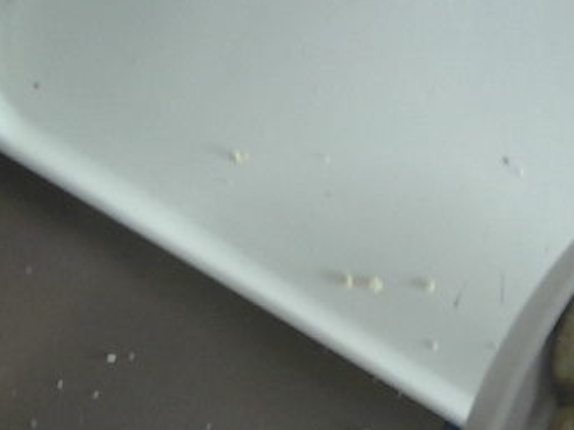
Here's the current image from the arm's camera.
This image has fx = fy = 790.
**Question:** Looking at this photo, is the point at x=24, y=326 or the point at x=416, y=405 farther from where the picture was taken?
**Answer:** the point at x=416, y=405

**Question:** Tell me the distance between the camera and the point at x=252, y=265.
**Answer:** about 21.5 cm

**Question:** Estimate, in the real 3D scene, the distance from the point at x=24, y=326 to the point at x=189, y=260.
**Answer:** about 4.2 cm

